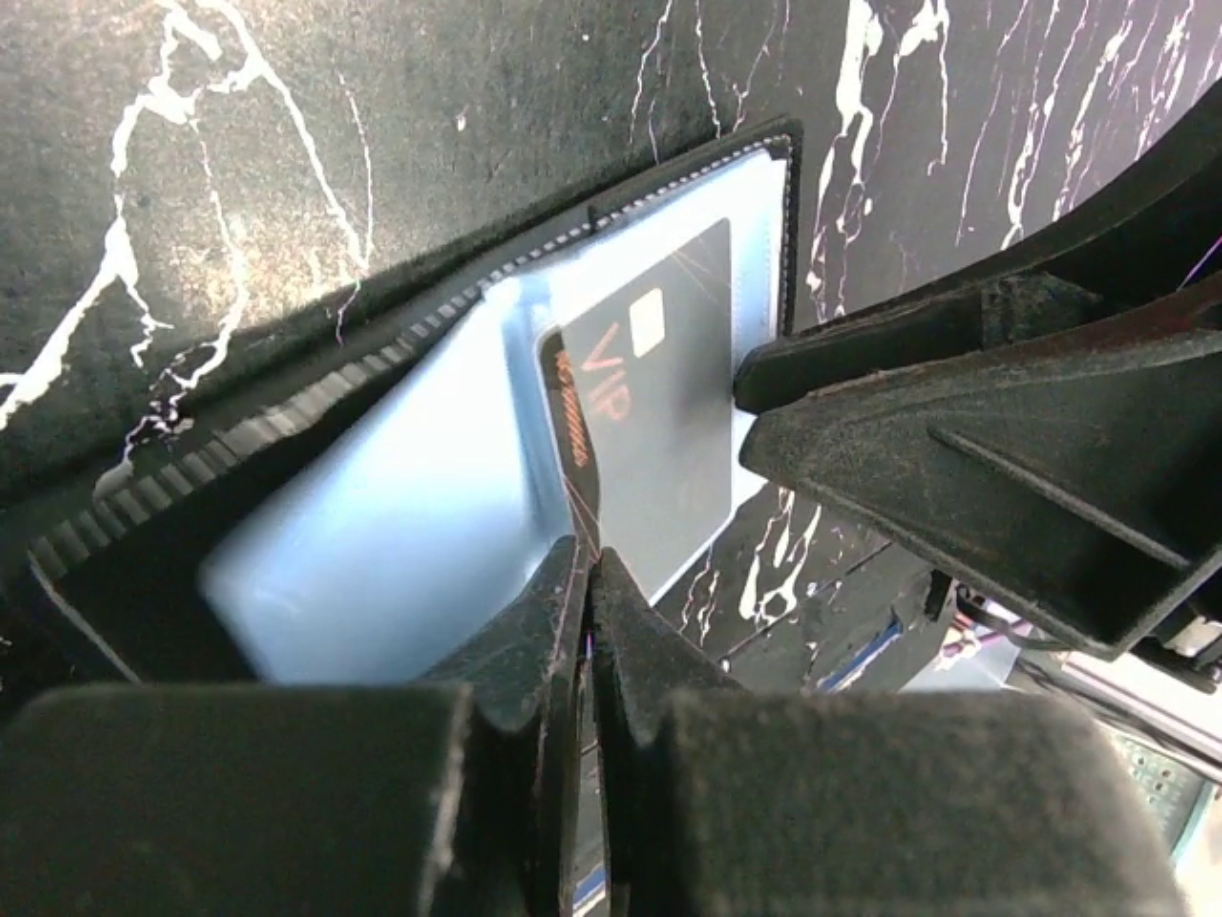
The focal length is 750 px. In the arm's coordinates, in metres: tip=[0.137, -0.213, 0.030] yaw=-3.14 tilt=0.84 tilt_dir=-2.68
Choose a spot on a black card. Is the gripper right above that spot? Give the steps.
Black card: pixel (661, 423)
Where the gripper would land: (531, 522)
Gap right in the image ≈ 0.027 m
Gap up in the image ≈ 0.019 m
Image right, in the arm's axes = (cos(yaw), sin(yaw)) = (cos(-3.14), sin(-3.14)) = (-1.000, -0.002)
Image up, in the arm's axes = (-sin(yaw), cos(yaw)) = (0.002, -1.000)
Move = gap right × image right + gap up × image up = 0.027 × (-1.000, -0.002) + 0.019 × (0.002, -1.000) = (-0.027, -0.019) m
New position = tip + move = (0.137, -0.213) + (-0.027, -0.019) = (0.110, -0.232) m
Distance to move = √((-0.027)² + (-0.019)²) = 0.033 m
Lined up (within 0.02 m)? 0.033 ≥ 0.02, so no
